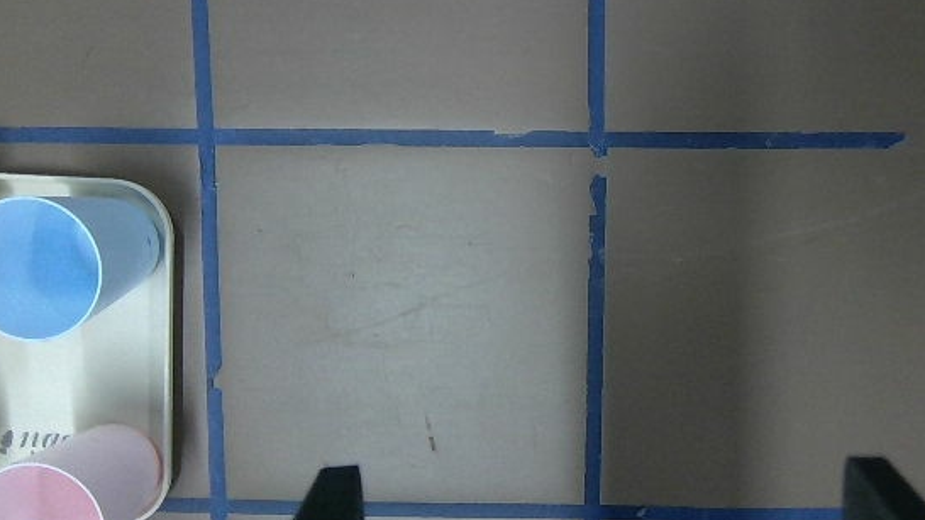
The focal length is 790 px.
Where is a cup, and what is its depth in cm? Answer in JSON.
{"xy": [68, 253], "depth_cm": 46.0}
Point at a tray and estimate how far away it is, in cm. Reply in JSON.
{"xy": [105, 371], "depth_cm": 49.9}
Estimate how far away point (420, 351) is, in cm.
49.7
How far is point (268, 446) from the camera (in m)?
0.506
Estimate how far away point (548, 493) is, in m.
0.506
